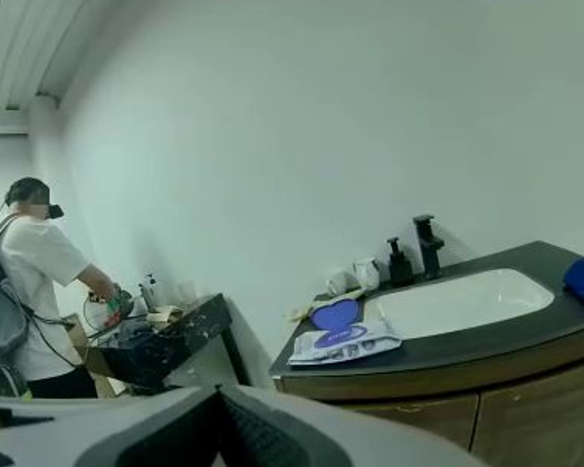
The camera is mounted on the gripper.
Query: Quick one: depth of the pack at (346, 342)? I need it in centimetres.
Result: 44.0 centimetres.
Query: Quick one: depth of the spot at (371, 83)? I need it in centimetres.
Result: 75.7 centimetres.
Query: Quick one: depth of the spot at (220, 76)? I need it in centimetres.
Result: 89.5 centimetres.
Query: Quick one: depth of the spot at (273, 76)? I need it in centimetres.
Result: 84.2 centimetres.
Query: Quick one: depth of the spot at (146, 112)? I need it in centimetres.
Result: 102.1 centimetres.
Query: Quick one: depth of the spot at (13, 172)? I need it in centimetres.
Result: 103.1 centimetres.
